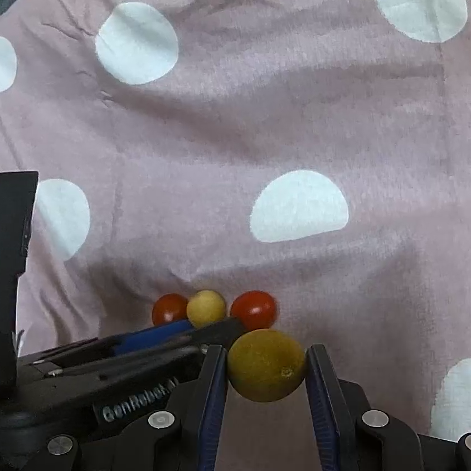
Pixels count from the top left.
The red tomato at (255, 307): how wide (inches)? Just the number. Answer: 1
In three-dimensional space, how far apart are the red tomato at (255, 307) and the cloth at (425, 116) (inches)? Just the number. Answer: 7
